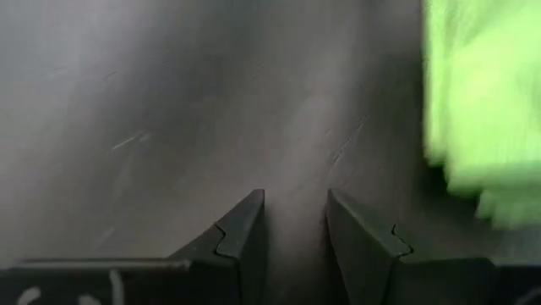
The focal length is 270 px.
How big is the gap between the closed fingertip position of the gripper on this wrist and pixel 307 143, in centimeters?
3.6

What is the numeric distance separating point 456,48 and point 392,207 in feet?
0.270

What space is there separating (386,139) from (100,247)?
0.467 ft

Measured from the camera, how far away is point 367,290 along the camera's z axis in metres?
0.072

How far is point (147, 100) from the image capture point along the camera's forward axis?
152mm

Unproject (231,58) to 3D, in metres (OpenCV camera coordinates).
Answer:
(-0.024, -0.056, 0.159)

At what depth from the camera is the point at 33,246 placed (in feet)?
0.407

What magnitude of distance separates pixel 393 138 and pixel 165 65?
133 mm

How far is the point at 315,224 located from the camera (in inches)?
4.70

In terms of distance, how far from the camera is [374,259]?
0.067 m

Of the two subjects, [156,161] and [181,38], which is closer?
[156,161]

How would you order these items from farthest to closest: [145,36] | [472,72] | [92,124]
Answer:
[145,36], [92,124], [472,72]

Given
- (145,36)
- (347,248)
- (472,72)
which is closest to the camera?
(347,248)

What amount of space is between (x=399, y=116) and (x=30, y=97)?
8.18 inches

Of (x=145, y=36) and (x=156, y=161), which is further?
(x=145, y=36)

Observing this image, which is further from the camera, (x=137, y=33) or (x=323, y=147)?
(x=137, y=33)

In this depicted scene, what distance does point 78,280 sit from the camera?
3.5 cm

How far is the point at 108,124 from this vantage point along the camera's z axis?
14.8cm

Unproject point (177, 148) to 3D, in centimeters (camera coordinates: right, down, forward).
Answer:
(-4.8, -0.3, 13.9)

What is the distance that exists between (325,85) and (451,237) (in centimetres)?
9.2

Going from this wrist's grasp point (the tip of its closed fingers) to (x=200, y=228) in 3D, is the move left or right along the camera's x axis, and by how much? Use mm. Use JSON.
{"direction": "left", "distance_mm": 42}

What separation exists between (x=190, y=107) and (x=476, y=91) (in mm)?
137

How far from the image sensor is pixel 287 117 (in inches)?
5.56

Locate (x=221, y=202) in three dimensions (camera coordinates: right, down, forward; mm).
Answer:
(-23, 22, 126)

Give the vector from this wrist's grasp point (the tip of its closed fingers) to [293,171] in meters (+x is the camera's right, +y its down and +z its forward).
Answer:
(0.000, -0.011, 0.020)

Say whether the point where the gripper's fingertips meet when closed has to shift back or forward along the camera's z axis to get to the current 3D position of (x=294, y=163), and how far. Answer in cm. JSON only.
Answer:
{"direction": "forward", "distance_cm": 2.2}

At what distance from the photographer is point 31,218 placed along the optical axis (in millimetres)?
130
